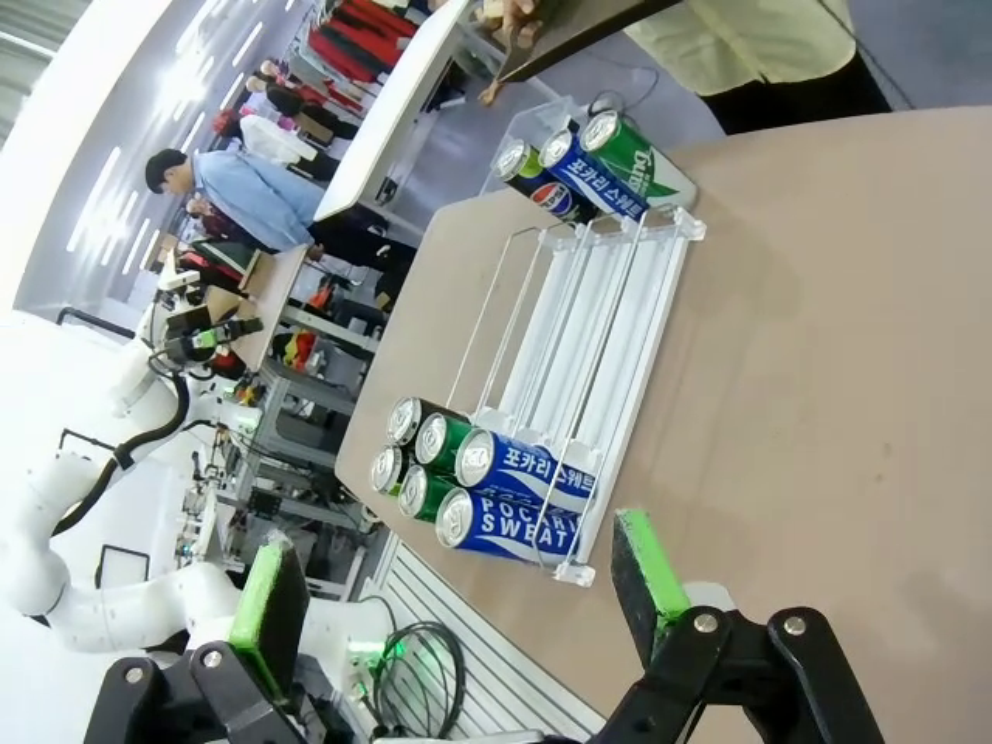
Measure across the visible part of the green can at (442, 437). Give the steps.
Actual size ≈ 5.3 cm
Edge pixels: (430, 469), (450, 417)
Size in pixels = sqrt((450 - 430)^2 + (469 - 417)^2) = 56 px
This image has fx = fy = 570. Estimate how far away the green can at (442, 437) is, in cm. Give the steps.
Distance from the camera = focal length * actual size / size in pixels = 570 * 5.3 / 56 = 53.9 cm
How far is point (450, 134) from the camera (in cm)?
393.7
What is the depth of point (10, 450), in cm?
217.3
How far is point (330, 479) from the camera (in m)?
2.929
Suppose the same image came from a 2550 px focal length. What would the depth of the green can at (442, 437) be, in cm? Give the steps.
Distance from the camera = focal length * actual size / size in pixels = 2550 * 5.3 / 56 = 241.3 cm
